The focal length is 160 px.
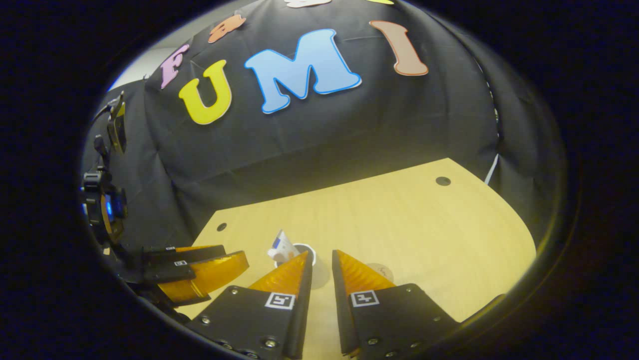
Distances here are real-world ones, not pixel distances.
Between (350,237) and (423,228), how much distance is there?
174mm

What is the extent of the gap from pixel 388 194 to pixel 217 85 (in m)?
0.752

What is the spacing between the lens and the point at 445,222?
28.2cm

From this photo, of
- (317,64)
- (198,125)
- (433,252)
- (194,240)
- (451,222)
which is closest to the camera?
(433,252)

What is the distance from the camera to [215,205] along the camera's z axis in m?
0.708

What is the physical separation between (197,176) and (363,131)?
0.777 meters

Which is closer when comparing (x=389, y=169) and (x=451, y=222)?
(x=451, y=222)

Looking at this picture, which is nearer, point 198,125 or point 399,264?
point 399,264

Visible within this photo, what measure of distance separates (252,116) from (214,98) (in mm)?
200

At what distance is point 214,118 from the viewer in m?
0.476

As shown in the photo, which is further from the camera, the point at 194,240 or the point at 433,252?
the point at 194,240

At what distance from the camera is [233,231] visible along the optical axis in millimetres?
499

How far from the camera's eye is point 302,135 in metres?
0.511

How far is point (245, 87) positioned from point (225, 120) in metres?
0.161

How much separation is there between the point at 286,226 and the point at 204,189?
54.4cm

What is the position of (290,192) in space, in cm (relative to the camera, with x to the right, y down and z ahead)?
(-12.2, 4.0, 65.5)

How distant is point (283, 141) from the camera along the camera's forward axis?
0.527 meters

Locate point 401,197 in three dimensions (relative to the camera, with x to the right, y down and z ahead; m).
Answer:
(0.240, 0.043, 0.427)

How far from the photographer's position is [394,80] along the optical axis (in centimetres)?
37.1

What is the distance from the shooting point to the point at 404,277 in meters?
0.210

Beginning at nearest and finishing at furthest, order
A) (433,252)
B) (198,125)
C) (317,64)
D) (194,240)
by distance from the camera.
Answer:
(433,252), (317,64), (198,125), (194,240)

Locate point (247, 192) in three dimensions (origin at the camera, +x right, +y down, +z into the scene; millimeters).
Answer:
(-327, 41, 672)

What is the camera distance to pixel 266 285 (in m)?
0.081
